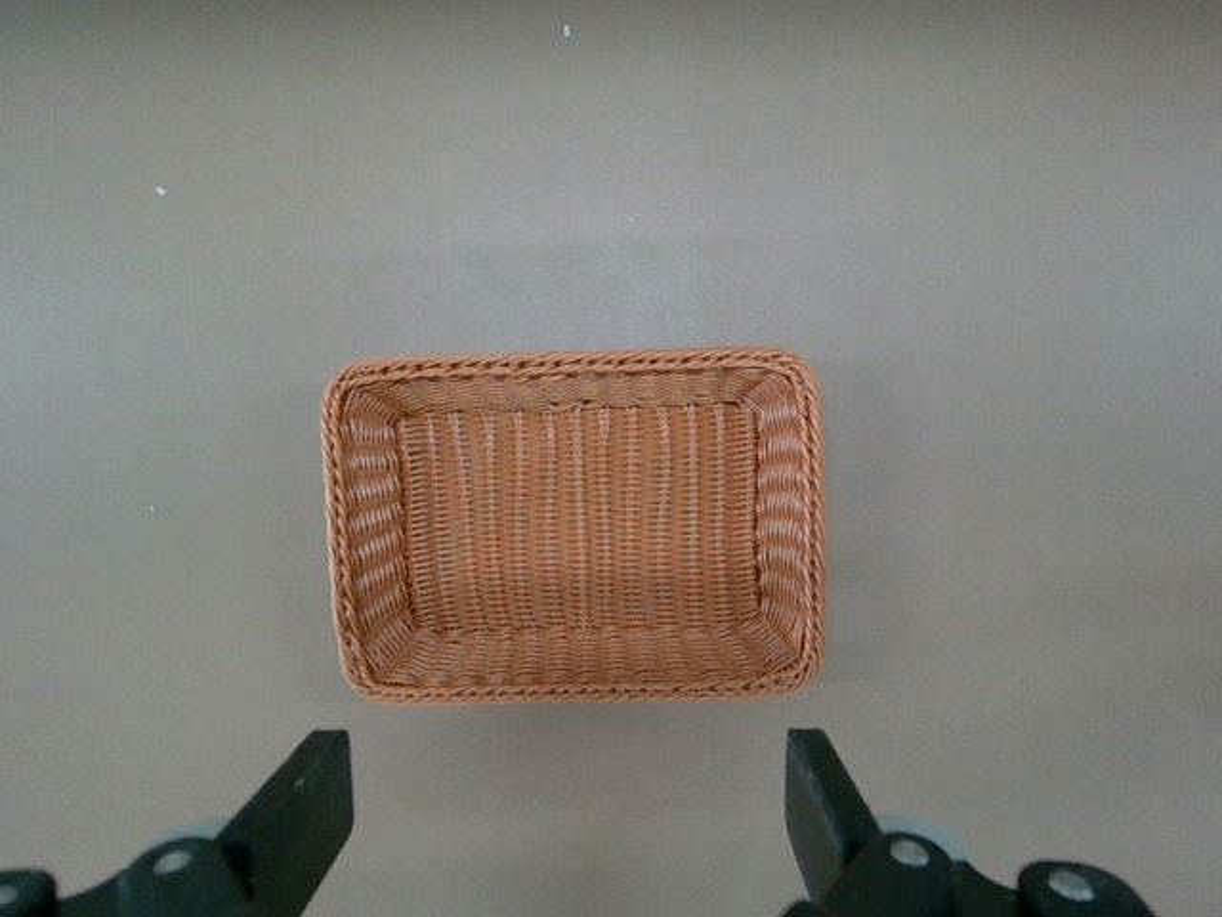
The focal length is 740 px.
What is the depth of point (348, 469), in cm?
51.7
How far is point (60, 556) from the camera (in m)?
0.579
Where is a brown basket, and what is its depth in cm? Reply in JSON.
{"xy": [566, 526], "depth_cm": 56.8}
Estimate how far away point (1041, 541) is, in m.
0.567
